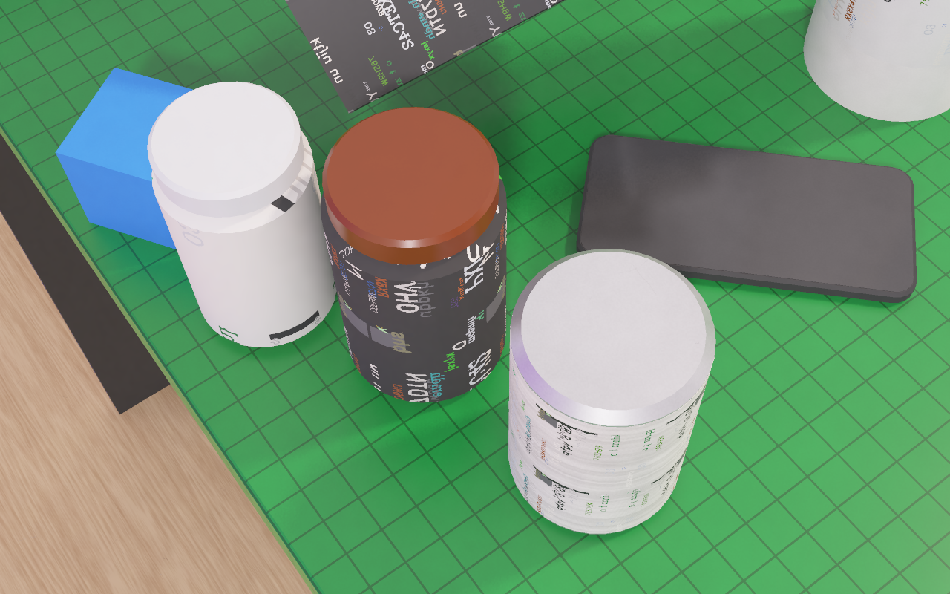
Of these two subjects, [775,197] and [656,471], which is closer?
[656,471]

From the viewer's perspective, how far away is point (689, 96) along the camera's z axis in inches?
25.22

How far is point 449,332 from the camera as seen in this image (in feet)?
1.622

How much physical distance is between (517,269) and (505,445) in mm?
92

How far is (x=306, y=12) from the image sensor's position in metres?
0.540

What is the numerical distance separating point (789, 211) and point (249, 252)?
26.1 cm

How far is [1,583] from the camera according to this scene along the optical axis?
1381mm

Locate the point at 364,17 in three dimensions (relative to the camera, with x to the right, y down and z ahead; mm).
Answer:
(-49, -124, 544)

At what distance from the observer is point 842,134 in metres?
0.625

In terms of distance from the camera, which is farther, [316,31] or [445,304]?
[316,31]

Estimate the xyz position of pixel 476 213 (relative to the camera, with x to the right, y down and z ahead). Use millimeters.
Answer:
(0, -31, 450)

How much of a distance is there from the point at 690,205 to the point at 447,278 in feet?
0.585

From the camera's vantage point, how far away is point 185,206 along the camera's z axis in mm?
476

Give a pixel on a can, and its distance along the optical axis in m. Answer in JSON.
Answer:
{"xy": [605, 387], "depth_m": 0.427}

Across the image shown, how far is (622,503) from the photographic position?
484mm

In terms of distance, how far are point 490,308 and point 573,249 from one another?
0.100 metres

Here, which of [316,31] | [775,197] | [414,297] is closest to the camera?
[414,297]

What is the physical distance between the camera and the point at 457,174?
0.459 meters
